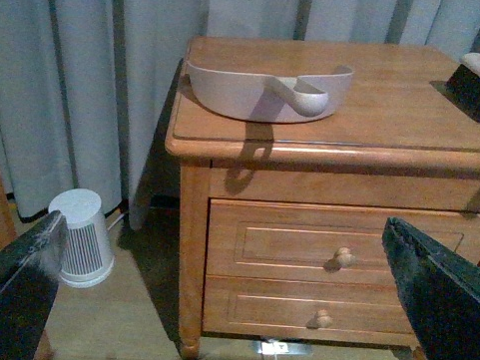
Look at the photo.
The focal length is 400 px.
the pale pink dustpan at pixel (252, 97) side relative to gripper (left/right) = right
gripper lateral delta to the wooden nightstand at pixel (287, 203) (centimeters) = right by 11.8
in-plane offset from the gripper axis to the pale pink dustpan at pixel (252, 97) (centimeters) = right by 6.6 and down by 11.3
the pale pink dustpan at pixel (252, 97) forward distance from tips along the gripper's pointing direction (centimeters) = 34.8
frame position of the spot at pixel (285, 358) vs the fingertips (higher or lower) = lower
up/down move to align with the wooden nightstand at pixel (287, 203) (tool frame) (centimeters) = down by 24.9
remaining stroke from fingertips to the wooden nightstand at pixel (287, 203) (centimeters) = 32.3
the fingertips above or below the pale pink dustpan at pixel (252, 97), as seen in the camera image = below
